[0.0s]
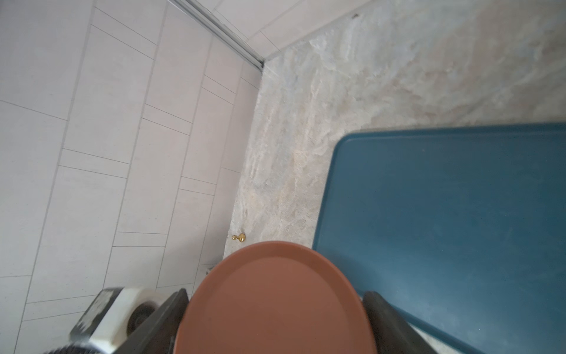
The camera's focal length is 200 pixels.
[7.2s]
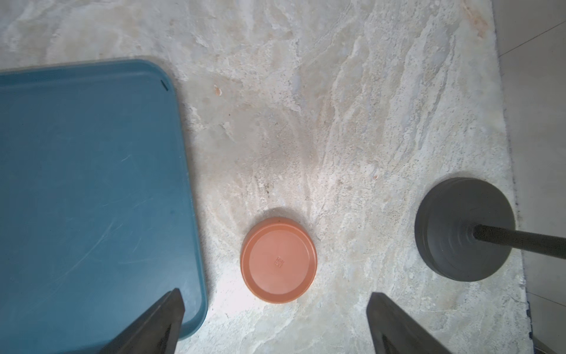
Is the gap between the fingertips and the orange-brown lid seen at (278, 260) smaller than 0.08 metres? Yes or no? No.
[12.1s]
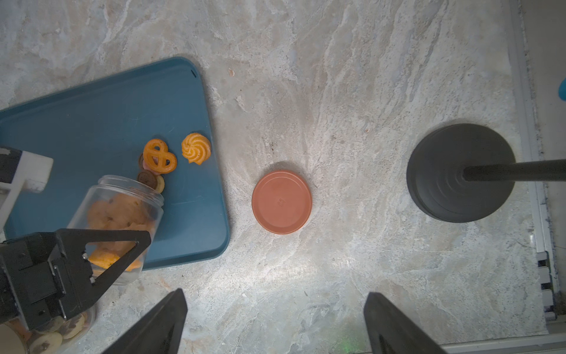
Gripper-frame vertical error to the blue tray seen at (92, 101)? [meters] Up 0.062 metres.
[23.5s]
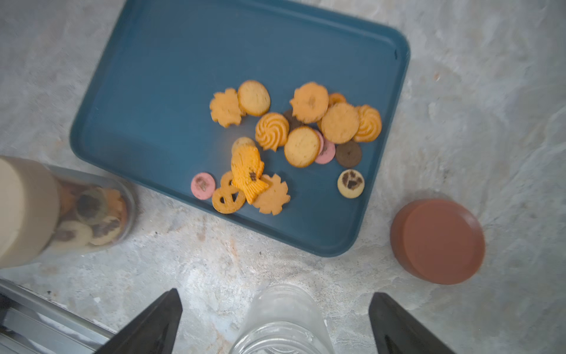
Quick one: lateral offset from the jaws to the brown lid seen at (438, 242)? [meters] Right 0.167 metres.
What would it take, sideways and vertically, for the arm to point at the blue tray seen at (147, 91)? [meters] Left 0.173 metres / up 0.077 metres.
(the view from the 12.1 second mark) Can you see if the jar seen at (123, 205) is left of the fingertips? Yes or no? Yes.
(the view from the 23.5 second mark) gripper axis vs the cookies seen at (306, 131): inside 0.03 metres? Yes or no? No.
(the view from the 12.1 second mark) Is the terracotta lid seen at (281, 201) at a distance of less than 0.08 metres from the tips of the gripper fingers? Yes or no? No.
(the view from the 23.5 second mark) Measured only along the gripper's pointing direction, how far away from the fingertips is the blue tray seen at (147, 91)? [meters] 0.229 metres.
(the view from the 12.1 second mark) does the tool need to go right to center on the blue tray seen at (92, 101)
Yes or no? No.
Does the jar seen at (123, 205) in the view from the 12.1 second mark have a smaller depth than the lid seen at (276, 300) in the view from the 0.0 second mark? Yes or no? No.
